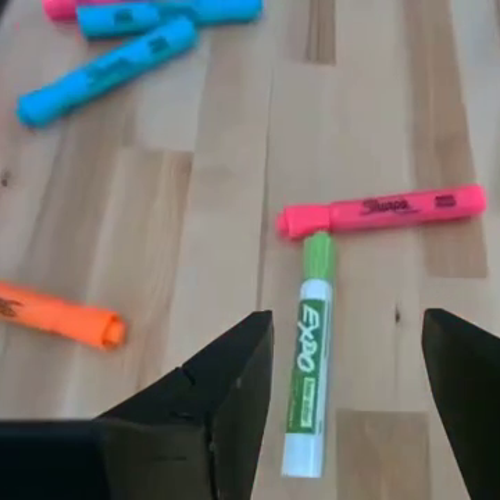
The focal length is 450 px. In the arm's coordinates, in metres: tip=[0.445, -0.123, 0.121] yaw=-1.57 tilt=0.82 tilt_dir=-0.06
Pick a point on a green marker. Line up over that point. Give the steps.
Green marker: at (303, 442)
Where the gripper would land: (318, 402)
Error right in the picture ≈ -0.007 m
Error up in the picture ≈ -0.017 m
Picture right, in the arm's axes = (cos(yaw), sin(yaw)) = (cos(-1.57), sin(-1.57)) = (0.001, -1.000)
Picture up, in the arm's axes = (-sin(yaw), cos(yaw)) = (1.000, 0.001)
Move = error right × picture right + error up × picture up = -0.007 × (0.001, -1.000) + (-0.017) × (1.000, 0.001) = (-0.017, 0.007) m
Goal = tip + move = (0.445, -0.123) + (-0.017, 0.007) = (0.428, -0.116) m
Length of the move = √((-0.017)² + 0.007²) = 0.018 m
Already lined up (within 0.02 m)? 0.018 < 0.02, so yes
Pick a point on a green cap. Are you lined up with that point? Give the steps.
Green cap: at (318, 256)
Where the gripper would land: (318, 402)
Error right in the picture ≈ 0.000 m
Error up in the picture ≈ 0.074 m
Picture right, in the arm's axes = (cos(yaw), sin(yaw)) = (cos(-1.57), sin(-1.57)) = (0.001, -1.000)
Picture up, in the arm's axes = (-sin(yaw), cos(yaw)) = (1.000, 0.001)
Move = error right × picture right + error up × picture up = 0.000 × (0.001, -1.000) + 0.074 × (1.000, 0.001) = (0.074, 0.000) m
Goal = tip + move = (0.445, -0.123) + (0.074, 0.000) = (0.519, -0.123) m
Length of the move = √(0.074² + 0.000²) = 0.074 m
Lined up (within 0.02 m)? 0.074 ≥ 0.02, so no
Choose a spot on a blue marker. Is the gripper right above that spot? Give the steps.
Blue marker: at (156, 47)
Where the gripper would land: (318, 402)
Error right in the picture ≈ -0.103 m
Error up in the picture ≈ 0.212 m
Picture right, in the arm's axes = (cos(yaw), sin(yaw)) = (cos(-1.57), sin(-1.57)) = (0.001, -1.000)
Picture up, in the arm's axes = (-sin(yaw), cos(yaw)) = (1.000, 0.001)
Move = error right × picture right + error up × picture up = -0.103 × (0.001, -1.000) + 0.212 × (1.000, 0.001) = (0.212, 0.103) m
Goal = tip + move = (0.445, -0.123) + (0.212, 0.103) = (0.657, -0.020) m
Length of the move = √(0.212² + 0.103²) = 0.236 m
Lined up (within 0.02 m)? 0.236 ≥ 0.02, so no
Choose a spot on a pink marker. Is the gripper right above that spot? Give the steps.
Pink marker: at (417, 207)
Where the gripper would land: (318, 402)
Error right in the picture ≈ 0.056 m
Error up in the picture ≈ 0.105 m
Picture right, in the arm's axes = (cos(yaw), sin(yaw)) = (cos(-1.57), sin(-1.57)) = (0.001, -1.000)
Picture up, in the arm's axes = (-sin(yaw), cos(yaw)) = (1.000, 0.001)
Move = error right × picture right + error up × picture up = 0.056 × (0.001, -1.000) + 0.105 × (1.000, 0.001) = (0.105, -0.056) m
Goal = tip + move = (0.445, -0.123) + (0.105, -0.056) = (0.550, -0.179) m
Length of the move = √(0.105² + (-0.056)²) = 0.119 m
Lined up (within 0.02 m)? 0.119 ≥ 0.02, so no
